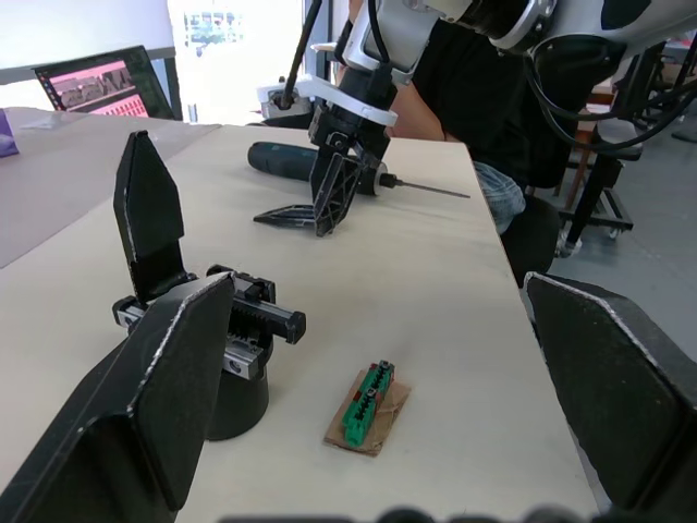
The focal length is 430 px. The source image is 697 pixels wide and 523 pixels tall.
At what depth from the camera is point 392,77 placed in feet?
1.163

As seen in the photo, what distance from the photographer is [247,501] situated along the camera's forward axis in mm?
184

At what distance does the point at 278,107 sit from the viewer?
0.370 m

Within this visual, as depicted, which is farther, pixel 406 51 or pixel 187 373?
pixel 406 51

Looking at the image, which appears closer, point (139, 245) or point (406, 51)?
point (139, 245)

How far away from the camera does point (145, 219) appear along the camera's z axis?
0.592 ft

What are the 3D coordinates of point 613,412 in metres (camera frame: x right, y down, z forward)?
(0.044, 0.025, 0.070)

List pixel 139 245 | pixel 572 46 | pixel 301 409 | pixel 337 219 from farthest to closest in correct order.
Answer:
pixel 337 219 > pixel 572 46 > pixel 301 409 > pixel 139 245

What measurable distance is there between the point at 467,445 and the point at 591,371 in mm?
155

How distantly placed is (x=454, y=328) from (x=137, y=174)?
21.0cm

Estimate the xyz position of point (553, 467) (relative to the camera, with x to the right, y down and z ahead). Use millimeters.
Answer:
(97, 99, 201)

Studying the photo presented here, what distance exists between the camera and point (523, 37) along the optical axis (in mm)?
310

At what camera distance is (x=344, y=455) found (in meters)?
0.205

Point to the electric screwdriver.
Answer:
(306,166)

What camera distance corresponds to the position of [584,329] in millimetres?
78

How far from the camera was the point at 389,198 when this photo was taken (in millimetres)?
473

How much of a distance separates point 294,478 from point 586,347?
15.9 cm

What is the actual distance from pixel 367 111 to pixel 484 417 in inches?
9.81
